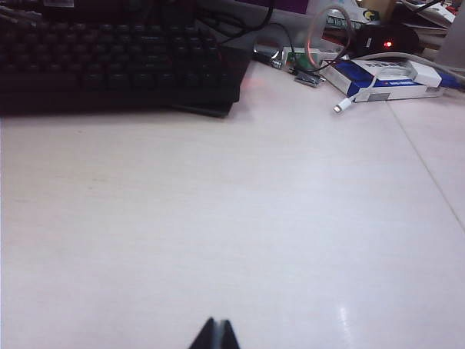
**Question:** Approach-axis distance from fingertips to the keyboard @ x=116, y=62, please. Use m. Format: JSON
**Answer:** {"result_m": 0.324}

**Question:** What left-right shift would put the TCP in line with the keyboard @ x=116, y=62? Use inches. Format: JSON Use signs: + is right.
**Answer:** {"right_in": -5.5}

